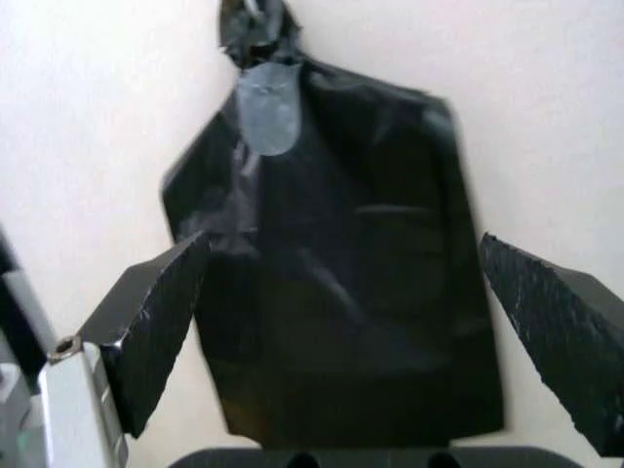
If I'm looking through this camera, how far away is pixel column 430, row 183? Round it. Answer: 0.28 meters.
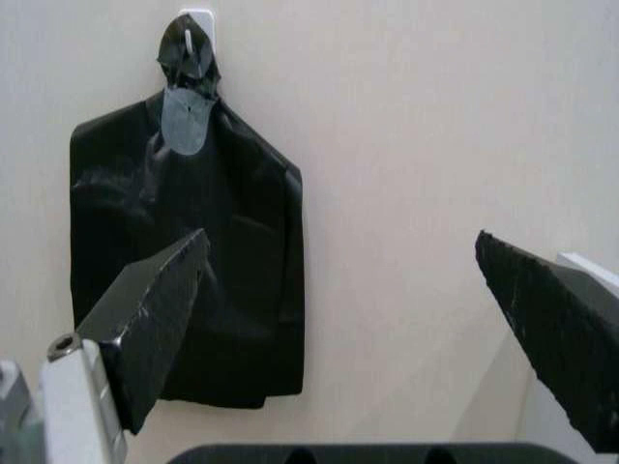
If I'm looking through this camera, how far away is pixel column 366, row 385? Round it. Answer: 0.56 meters.
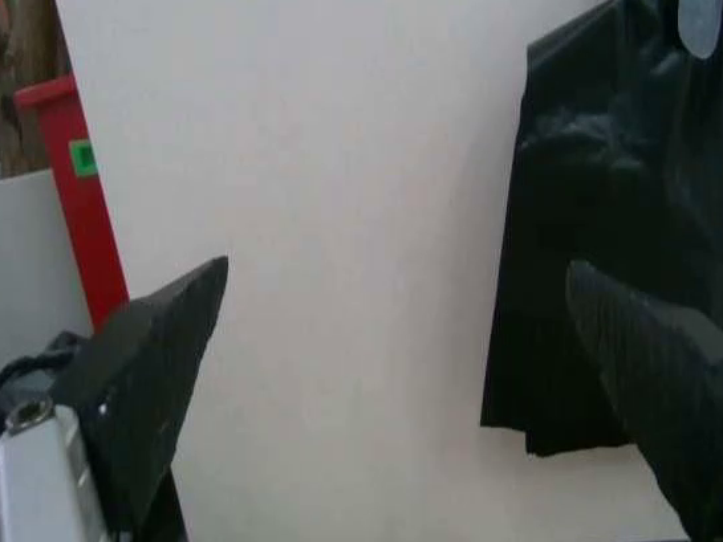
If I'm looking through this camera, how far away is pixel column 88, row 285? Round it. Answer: 0.67 meters.
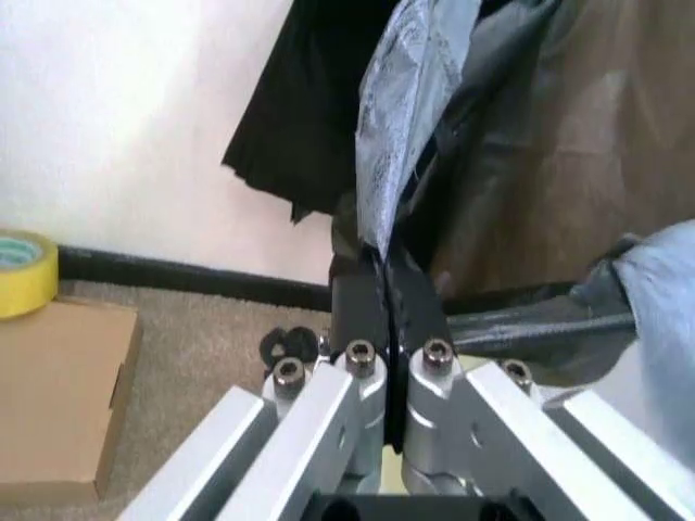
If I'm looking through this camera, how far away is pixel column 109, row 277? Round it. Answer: 0.57 meters.
